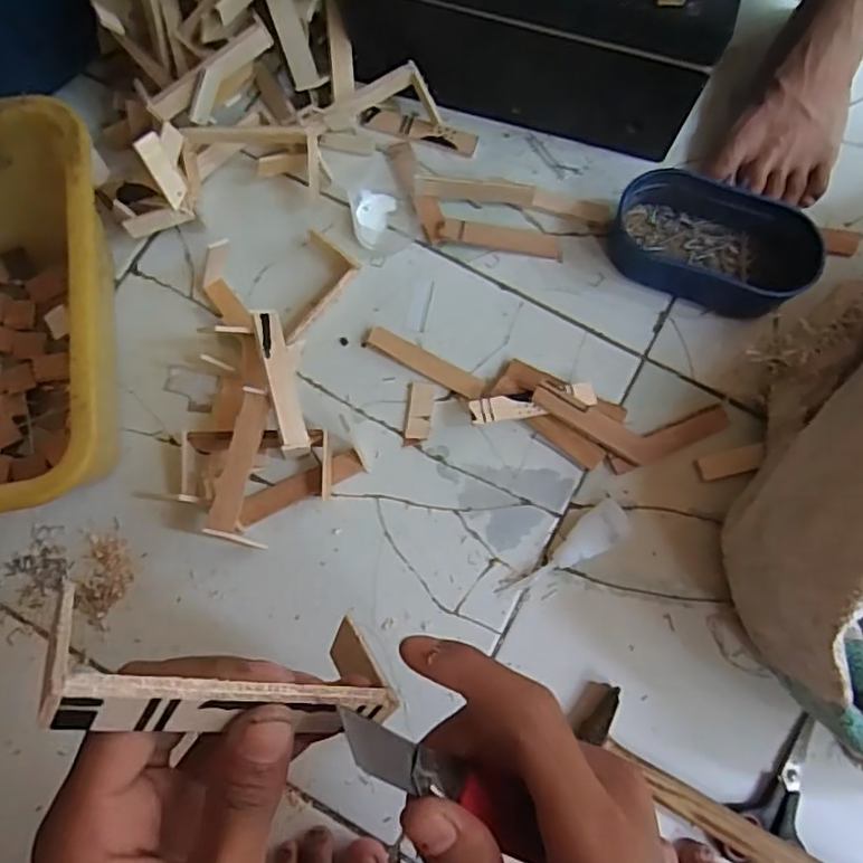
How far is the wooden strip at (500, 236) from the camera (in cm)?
53.2
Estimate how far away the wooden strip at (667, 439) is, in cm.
49.7
